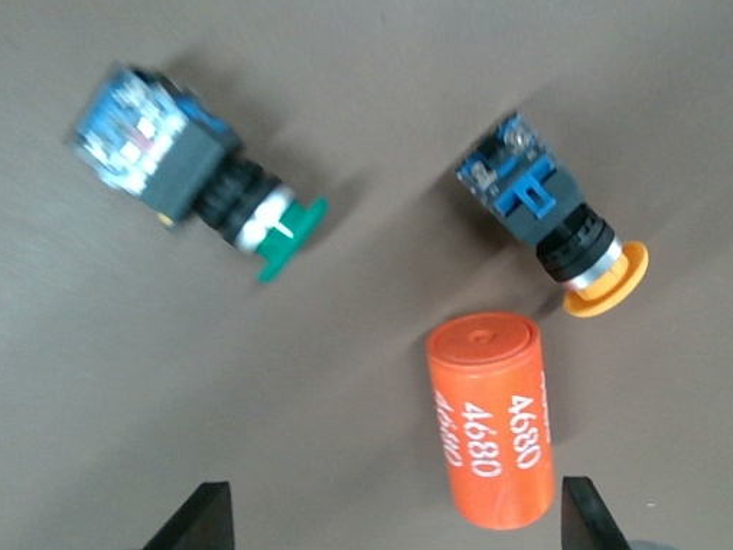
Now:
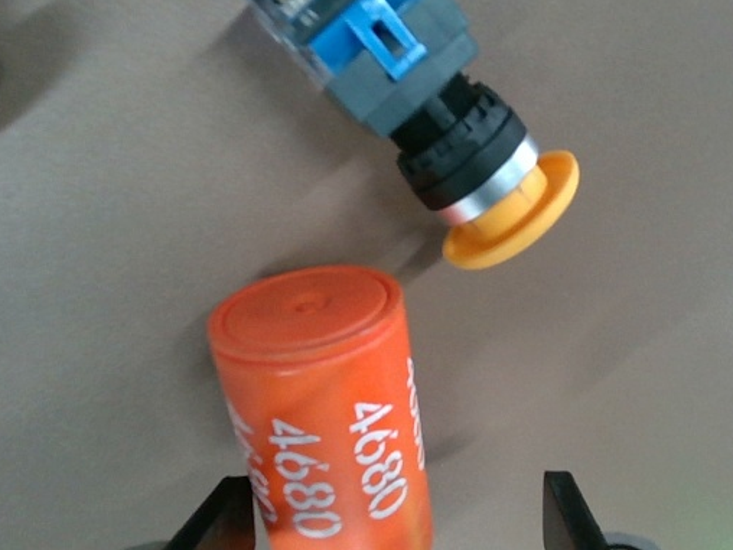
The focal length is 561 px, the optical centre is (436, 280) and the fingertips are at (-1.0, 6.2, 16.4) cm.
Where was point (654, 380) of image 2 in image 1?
[720, 392]
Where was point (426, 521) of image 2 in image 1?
[550, 475]
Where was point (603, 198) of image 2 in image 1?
[671, 264]
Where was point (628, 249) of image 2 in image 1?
[692, 298]
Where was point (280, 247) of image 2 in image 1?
[463, 299]
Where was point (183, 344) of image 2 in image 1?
[406, 356]
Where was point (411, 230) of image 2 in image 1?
[541, 288]
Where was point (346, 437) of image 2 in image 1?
[506, 415]
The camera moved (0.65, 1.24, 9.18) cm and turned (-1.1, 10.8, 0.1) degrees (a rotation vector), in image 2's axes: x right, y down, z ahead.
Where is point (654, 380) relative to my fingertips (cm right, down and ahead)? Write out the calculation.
In image 1: (720, 392)
Lens distortion: small
Without the rotation = (720, 392) rotated by (1.1, -10.8, -0.1) degrees = (597, 373)
Disparity in x = 597 − 654 = -57 px
Pixels from centre = 597 − 436 = 161 px
Depth = (focal length × move right − pixels from centre × move ahead) / disparity = (561 × 0.65 − 161 × 9.18) / (-57) = (364.65 − 1477.98) / (-57) = -1113.33 / (-57) = 19.5 cm
Right of the camera = (x − centre x) × depth / focal length = (654 − 436) × 19.5 / 561 = 7.6 cm
Down from the camera = (y − centre y) × depth / focal length = (380 − 280) × 19.5 / 561 = 3.5 cm
Offset = (right, down, depth) − fingertips = (7.6, 3.5, 19.5) − (-1.0, 6.2, 16.4) = (8.6, -2.7, 3.1) cm
Would closing now pinch that exact spot? no
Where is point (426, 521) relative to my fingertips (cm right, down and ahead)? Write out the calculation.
In image 1: (550, 475)
Lens distortion: small
Without the rotation = (550, 475) rotated by (1.1, -10.8, -0.1) degrees = (443, 459)
Disparity in y = 459 − 521 = -62 px
Pixels from centre = 459 − 280 = 179 px
Depth = (focal length × move down − pixels from centre × move ahead) / disparity = (561 × 1.24 − 179 × 9.18) / (-62) = (695.64 − 1643.22) / (-62) = -947.58 / (-62) = 15.3 cm
Right of the camera = (x − centre x) × depth / focal length = (426 − 436) × 15.3 / 561 = -0.3 cm
Down from the camera = (y − centre y) × depth / focal length = (521 − 280) × 15.3 / 561 = 6.6 cm
Offset = (right, down, depth) − fingertips = (-0.3, 6.6, 15.3) − (-1.0, 6.2, 16.4) = (0.7, 0.4, -1.1) cm
Would closing now pinch that exact spot? yes
